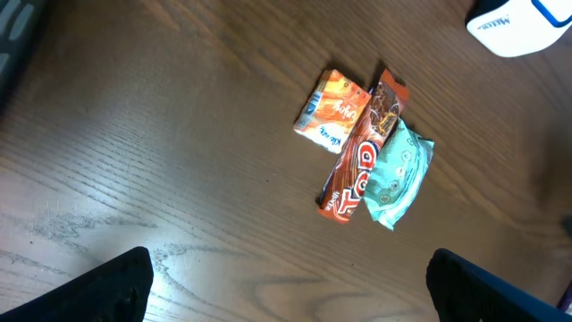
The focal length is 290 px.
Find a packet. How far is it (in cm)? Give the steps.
Position in the image: (344, 188)
Opposite edges: (330, 218), (397, 83)
Size in the image = sqrt((397 - 330)**2 + (218 - 83)**2) = 151 px
Physical size ~ 16.9 cm
Distance from the camera = focal length * physical size / size in the image = 290 * 16.9 / 151 = 32.5 cm
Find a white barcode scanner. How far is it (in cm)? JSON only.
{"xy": [517, 26], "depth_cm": 31.2}
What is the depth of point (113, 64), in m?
0.254
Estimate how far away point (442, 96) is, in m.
0.367
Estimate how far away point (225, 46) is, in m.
0.278
